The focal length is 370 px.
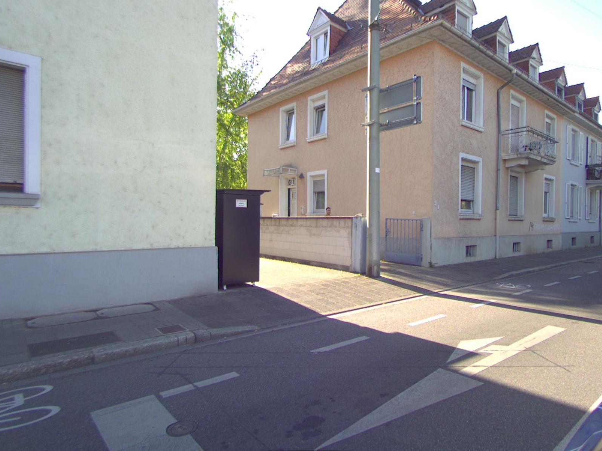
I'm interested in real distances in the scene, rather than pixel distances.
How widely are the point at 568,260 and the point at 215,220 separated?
14122 mm

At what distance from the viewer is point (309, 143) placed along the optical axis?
55.2ft

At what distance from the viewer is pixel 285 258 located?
12.5 m

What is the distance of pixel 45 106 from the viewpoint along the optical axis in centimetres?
554

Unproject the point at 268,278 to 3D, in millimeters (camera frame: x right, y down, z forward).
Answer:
(-755, 1189, 8743)

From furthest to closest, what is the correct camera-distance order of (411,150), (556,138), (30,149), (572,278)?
(556,138), (411,150), (572,278), (30,149)

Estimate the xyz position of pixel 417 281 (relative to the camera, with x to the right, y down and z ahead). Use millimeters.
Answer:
(2897, 1344, 9227)

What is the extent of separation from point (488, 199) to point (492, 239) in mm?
1505

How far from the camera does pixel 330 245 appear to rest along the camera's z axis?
425 inches

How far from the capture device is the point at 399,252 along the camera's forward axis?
12.6 metres

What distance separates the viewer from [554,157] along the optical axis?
62.1 ft

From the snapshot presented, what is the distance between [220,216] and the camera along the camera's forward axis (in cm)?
760

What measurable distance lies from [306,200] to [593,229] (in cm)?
1990

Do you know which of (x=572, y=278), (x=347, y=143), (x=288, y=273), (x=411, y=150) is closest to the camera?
(x=288, y=273)

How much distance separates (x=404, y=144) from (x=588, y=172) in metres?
17.5

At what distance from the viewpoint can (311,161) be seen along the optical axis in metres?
16.7

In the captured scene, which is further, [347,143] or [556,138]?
[556,138]

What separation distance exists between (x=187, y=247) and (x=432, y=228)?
323 inches

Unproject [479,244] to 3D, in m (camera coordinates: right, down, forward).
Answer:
(6.75, 0.69, 13.96)

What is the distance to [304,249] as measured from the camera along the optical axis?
11.8m

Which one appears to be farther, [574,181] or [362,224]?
[574,181]

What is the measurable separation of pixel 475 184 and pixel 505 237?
298cm

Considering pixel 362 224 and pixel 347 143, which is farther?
pixel 347 143
